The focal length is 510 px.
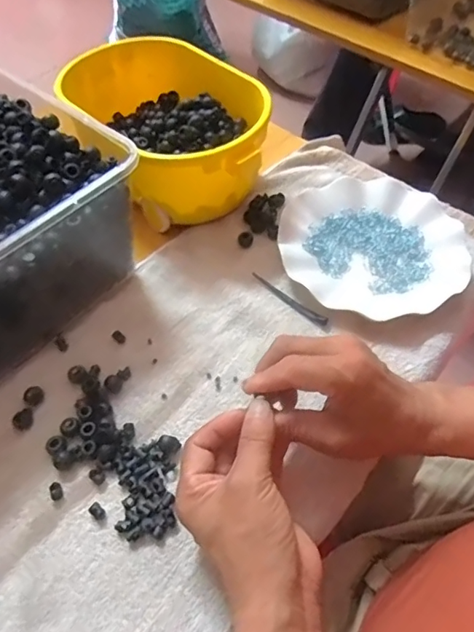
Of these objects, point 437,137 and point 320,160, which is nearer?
point 320,160

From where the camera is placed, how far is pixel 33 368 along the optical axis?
455 millimetres

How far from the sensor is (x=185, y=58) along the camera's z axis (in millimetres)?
582

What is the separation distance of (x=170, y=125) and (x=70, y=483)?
1.227 ft

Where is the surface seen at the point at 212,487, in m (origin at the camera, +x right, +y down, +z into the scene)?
(-0.016, 0.112, 0.328)

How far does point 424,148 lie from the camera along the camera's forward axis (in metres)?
1.33

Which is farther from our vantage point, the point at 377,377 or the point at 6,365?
the point at 6,365

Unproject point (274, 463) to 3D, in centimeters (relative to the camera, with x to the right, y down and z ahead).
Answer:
(2.8, 11.3, 38.4)

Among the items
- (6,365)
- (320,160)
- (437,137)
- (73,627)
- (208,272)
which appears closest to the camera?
(73,627)

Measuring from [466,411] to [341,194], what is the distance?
0.29 meters

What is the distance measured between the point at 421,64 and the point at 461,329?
1.629ft

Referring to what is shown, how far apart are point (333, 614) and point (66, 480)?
230 mm

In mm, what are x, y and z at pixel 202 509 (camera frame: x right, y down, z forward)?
(-22, 122, 319)

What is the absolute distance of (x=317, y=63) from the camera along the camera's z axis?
4.743 ft

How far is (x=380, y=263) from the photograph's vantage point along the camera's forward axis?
0.51 metres

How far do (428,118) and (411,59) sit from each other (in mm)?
595

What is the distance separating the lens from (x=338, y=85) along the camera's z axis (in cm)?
121.6

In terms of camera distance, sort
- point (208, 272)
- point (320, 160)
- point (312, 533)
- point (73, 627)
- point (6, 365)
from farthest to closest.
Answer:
point (320, 160)
point (208, 272)
point (6, 365)
point (312, 533)
point (73, 627)

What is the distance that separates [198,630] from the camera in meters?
0.33

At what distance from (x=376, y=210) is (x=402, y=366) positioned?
0.615 feet

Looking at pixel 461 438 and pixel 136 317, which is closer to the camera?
pixel 461 438

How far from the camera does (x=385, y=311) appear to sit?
18.12 inches

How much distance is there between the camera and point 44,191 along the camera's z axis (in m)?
0.41
